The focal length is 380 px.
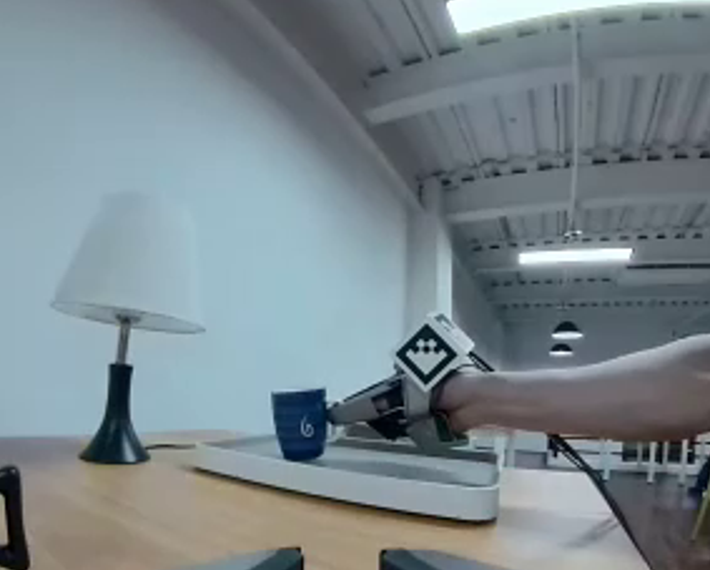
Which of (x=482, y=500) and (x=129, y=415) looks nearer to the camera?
(x=482, y=500)

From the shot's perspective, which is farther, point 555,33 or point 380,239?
point 380,239

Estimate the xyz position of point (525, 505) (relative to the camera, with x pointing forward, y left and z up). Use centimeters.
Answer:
(35.9, -19.5, -23.8)

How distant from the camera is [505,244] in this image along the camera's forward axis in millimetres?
4428

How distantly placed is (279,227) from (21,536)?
1.805 meters

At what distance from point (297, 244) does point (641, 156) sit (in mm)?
3064

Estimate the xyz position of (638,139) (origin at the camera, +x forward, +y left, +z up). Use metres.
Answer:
(2.720, -2.300, 1.253)

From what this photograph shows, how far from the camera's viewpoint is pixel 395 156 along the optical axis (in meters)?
2.901

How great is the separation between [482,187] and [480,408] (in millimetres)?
3403

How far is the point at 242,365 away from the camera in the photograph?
5.105 ft

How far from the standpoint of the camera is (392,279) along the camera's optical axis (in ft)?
9.615

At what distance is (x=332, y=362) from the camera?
214.5 cm

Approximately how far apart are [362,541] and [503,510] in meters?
0.178

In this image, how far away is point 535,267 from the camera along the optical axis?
4570 millimetres

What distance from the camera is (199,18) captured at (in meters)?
1.506

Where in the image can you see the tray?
(367,483)

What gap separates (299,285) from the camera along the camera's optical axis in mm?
1960

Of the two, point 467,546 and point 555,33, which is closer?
point 467,546
